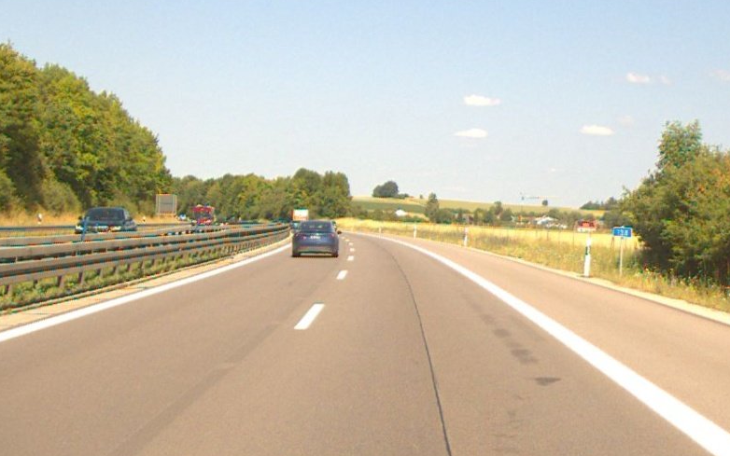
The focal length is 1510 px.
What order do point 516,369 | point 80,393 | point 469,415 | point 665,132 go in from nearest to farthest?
point 469,415, point 80,393, point 516,369, point 665,132

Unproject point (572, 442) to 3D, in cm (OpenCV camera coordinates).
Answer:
(143, 141, 1035)

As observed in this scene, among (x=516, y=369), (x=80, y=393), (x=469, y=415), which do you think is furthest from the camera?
(x=516, y=369)

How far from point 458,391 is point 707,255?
79.8 feet

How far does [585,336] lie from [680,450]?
9.78 metres

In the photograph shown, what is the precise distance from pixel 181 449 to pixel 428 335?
387 inches

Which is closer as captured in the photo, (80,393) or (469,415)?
(469,415)

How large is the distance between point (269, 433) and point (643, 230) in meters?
38.8

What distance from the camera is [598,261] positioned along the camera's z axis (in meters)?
48.0

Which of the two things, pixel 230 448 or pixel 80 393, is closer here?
pixel 230 448

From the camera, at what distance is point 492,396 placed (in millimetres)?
13070

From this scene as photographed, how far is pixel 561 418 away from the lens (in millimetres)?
11651

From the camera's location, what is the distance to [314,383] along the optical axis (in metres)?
14.2

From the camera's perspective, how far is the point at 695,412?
12054mm

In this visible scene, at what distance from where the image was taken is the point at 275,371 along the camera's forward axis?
15.1 metres

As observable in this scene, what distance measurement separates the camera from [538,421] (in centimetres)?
1149

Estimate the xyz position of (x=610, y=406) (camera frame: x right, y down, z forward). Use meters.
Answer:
(2.05, 1.41, 12.45)

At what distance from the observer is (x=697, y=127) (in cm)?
4633

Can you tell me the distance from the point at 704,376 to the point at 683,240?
85.6 feet

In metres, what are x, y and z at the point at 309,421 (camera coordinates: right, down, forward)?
(-0.42, 1.38, 11.41)

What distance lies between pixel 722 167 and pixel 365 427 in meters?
30.9

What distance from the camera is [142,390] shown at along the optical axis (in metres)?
13.6
